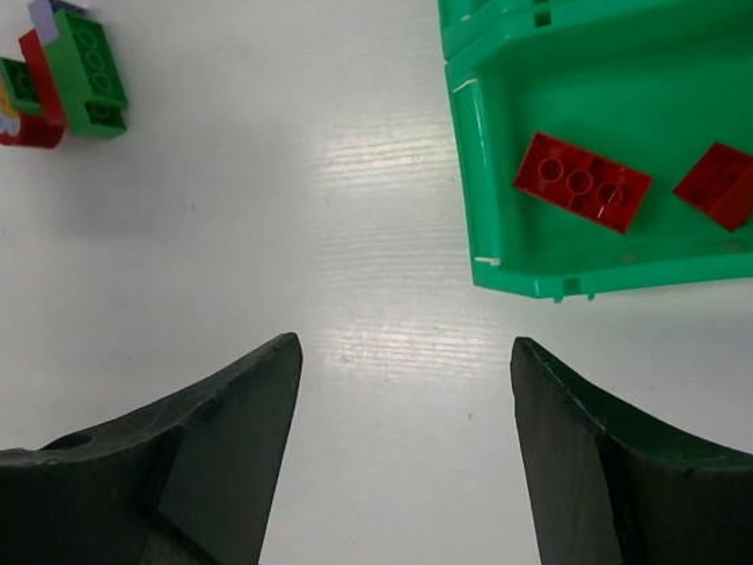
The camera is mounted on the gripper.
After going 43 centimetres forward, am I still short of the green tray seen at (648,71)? no
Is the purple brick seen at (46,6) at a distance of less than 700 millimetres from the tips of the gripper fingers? yes
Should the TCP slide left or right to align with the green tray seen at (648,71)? right
